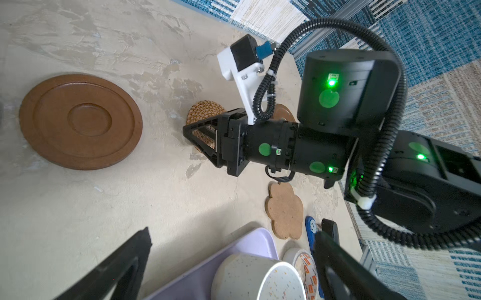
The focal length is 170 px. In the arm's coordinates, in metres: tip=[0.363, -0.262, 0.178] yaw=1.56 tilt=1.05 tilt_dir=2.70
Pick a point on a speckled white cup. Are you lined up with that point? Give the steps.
Speckled white cup: at (251, 277)
Where the gripper would land if lowered vertically: (152, 236)
Offset right in the picture ≈ 0.089 m
Offset up in the picture ≈ -0.039 m
Picture right, in the arm's axes = (cos(yaw), sin(yaw)) = (cos(1.56), sin(1.56)) = (0.011, 1.000)
Picture up, in the arm's axes = (-sin(yaw), cos(yaw)) = (-1.000, 0.011)
Move = offset right × picture right + offset up × picture up = 0.089 × (0.011, 1.000) + (-0.039) × (-1.000, 0.011) = (0.040, 0.089) m
Goal = tip + move = (0.363, -0.262) + (0.040, 0.089) = (0.403, -0.173) m
Distance to move = √(0.040² + 0.089²) = 0.098 m
Lined up (within 0.02 m)? 0.098 ≥ 0.02, so no
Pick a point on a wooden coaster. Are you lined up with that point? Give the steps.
Wooden coaster: at (81, 118)
Where the gripper would land if lowered vertically: (152, 236)
Offset right in the picture ≈ -0.104 m
Offset up in the picture ≈ 0.117 m
Picture right, in the arm's axes = (cos(yaw), sin(yaw)) = (cos(1.56), sin(1.56)) = (0.011, 1.000)
Picture up, in the arm's axes = (-sin(yaw), cos(yaw)) = (-1.000, 0.011)
Move = offset right × picture right + offset up × picture up = -0.104 × (0.011, 1.000) + 0.117 × (-1.000, 0.011) = (-0.118, -0.103) m
Goal = tip + move = (0.363, -0.262) + (-0.118, -0.103) = (0.245, -0.365) m
Distance to move = √((-0.118)² + (-0.103)²) = 0.157 m
Lined up (within 0.02 m)? 0.157 ≥ 0.02, so no
